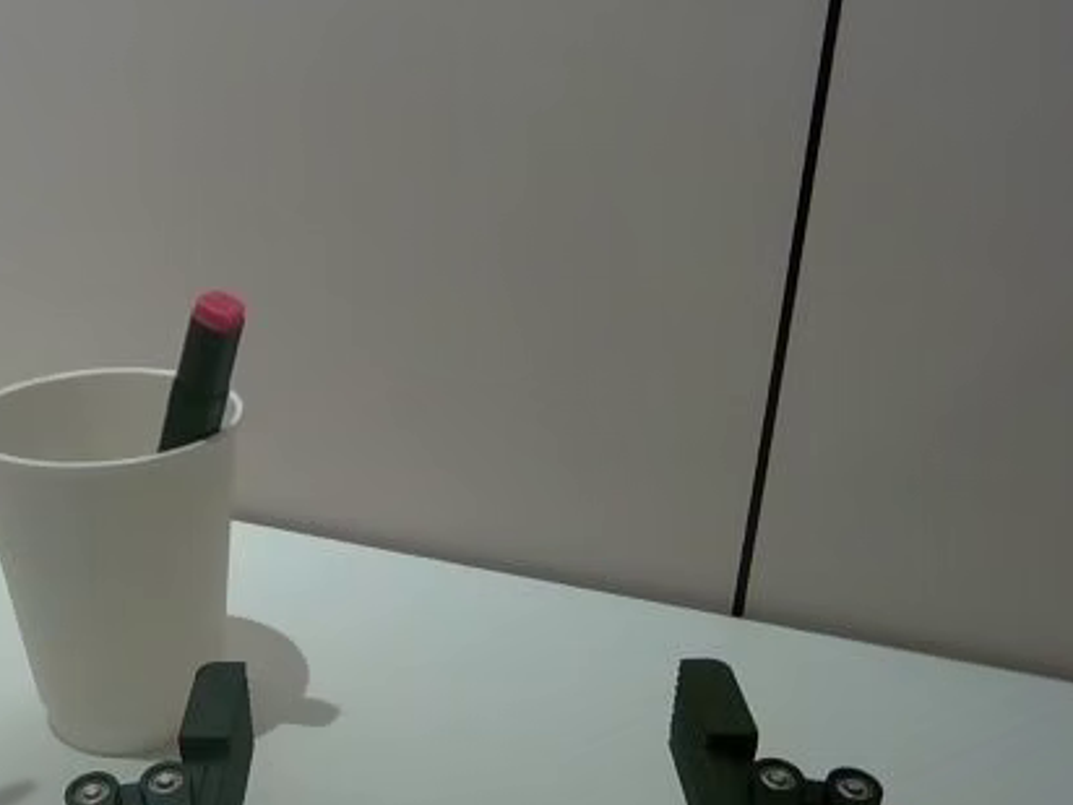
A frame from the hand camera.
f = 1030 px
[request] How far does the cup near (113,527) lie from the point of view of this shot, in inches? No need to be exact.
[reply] roughly 12 inches
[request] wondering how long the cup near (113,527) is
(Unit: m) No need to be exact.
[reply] roughly 0.13 metres
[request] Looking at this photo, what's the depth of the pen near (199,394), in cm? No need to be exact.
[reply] roughly 29 centimetres
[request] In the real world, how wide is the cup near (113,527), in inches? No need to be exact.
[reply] roughly 3 inches
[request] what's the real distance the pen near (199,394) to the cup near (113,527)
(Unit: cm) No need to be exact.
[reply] roughly 5 centimetres
